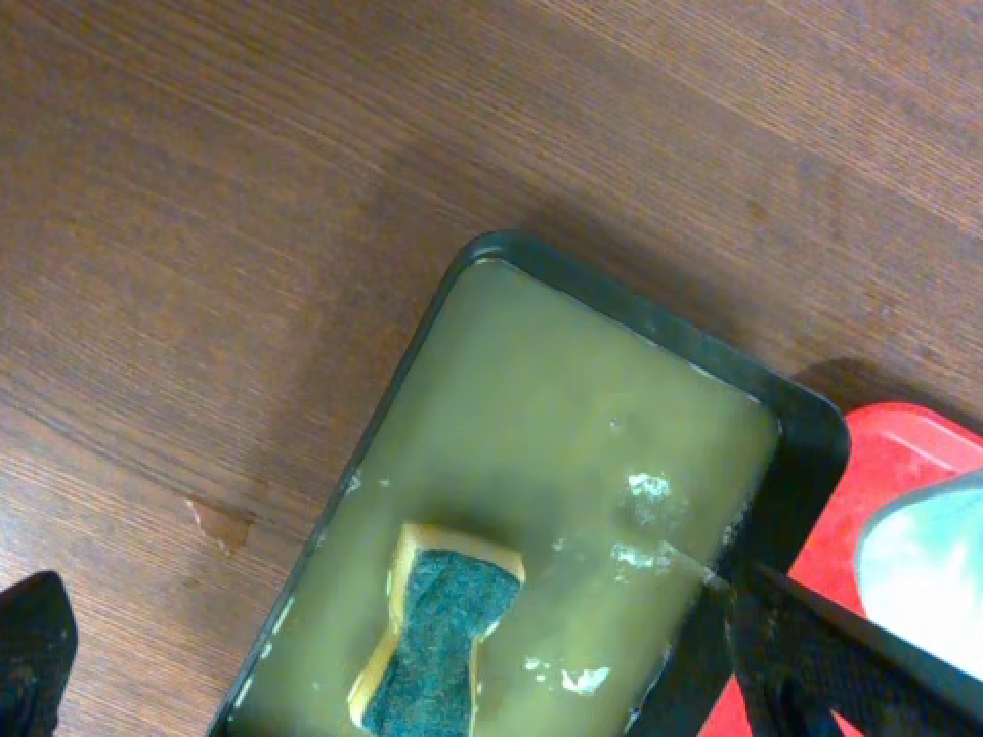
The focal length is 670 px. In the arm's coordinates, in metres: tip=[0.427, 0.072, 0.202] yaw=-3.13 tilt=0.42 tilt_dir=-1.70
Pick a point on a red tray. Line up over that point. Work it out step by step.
Red tray: at (916, 449)
Where the gripper would land: (376, 428)
Offset right in the image ~ 0.262 m
Offset up in the image ~ -0.012 m
Image right, in the arm's axes = (cos(yaw), sin(yaw)) = (cos(-3.13), sin(-3.13)) = (-1.000, -0.012)
Image up, in the arm's axes = (-sin(yaw), cos(yaw)) = (0.012, -1.000)
Move = offset right * image right + offset up * image up = 0.262 * (-1.000, -0.012) + (-0.012) * (0.012, -1.000) = (-0.262, 0.009) m
Target = tip + move = (0.427, 0.072) + (-0.262, 0.009) = (0.165, 0.081) m
Length of the move = sqrt((-0.262)**2 + 0.009**2) = 0.262 m
Already lined up (within 0.02 m)? 0.262 >= 0.02, so no
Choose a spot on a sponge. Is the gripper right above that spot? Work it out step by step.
Sponge: at (455, 574)
Where the gripper would land: (376, 428)
Offset right in the image ~ 0.033 m
Offset up in the image ~ -0.060 m
Image right, in the arm's axes = (cos(yaw), sin(yaw)) = (cos(-3.13), sin(-3.13)) = (-1.000, -0.012)
Image up, in the arm's axes = (-sin(yaw), cos(yaw)) = (0.012, -1.000)
Move = offset right * image right + offset up * image up = 0.033 * (-1.000, -0.012) + (-0.060) * (0.012, -1.000) = (-0.034, 0.060) m
Target = tip + move = (0.427, 0.072) + (-0.034, 0.060) = (0.393, 0.132) m
Length of the move = sqrt((-0.034)**2 + 0.060**2) = 0.069 m
Lined up (within 0.02 m)? 0.069 >= 0.02, so no
